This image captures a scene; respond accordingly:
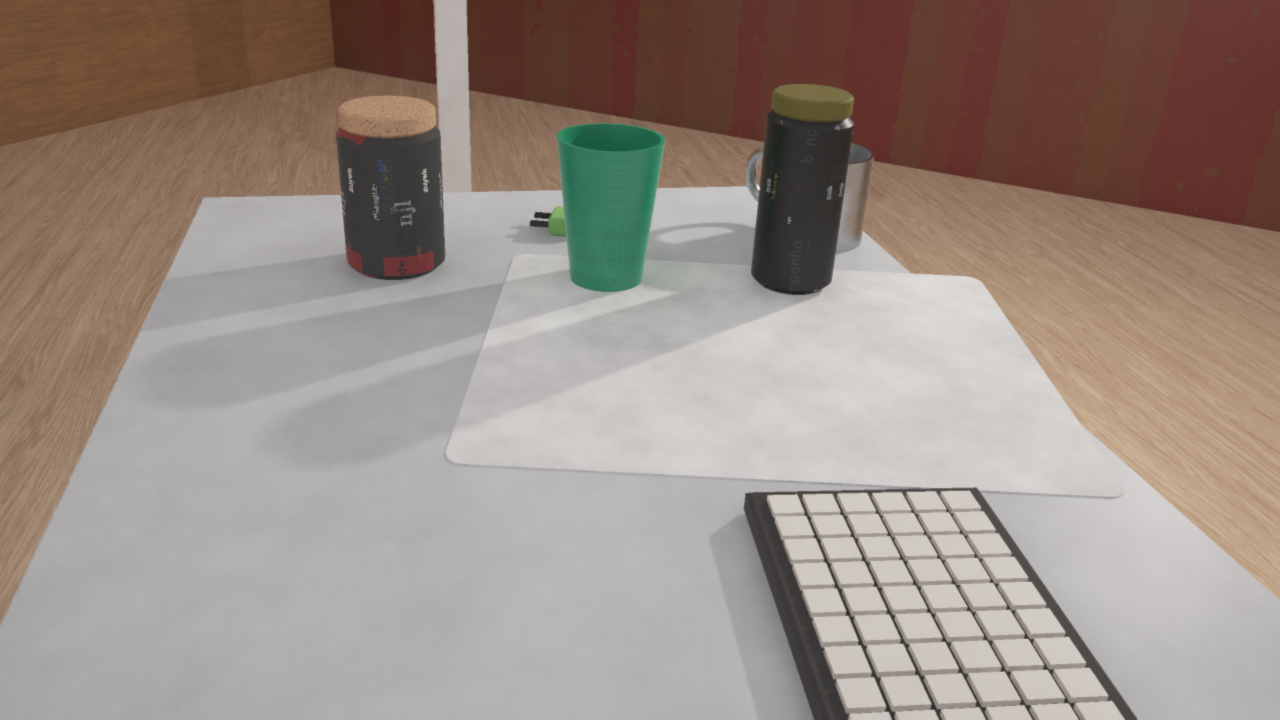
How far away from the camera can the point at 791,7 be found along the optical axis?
366.9cm

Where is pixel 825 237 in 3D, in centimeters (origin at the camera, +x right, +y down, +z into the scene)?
(14.3, -9.5, 81.0)

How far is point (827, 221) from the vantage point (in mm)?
804

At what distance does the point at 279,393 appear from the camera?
2.153 feet

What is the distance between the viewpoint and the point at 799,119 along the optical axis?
30.29 inches

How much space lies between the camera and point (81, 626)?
46.4 centimetres

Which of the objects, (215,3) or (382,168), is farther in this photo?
(215,3)

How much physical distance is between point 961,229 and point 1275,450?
49.32 inches

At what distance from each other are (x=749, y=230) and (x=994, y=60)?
9.268 feet

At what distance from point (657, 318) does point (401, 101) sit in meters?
0.261

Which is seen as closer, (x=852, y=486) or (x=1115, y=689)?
(x=1115, y=689)

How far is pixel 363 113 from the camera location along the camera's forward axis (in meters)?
0.772

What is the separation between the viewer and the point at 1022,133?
3484 mm

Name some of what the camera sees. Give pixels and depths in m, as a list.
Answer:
- jar (802, 188): 0.787 m

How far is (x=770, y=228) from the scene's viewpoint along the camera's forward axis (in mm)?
812

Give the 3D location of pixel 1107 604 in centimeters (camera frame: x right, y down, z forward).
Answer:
(22.8, 11.9, 51.1)

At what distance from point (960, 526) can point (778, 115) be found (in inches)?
14.48

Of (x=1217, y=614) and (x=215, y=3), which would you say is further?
(x=215, y=3)
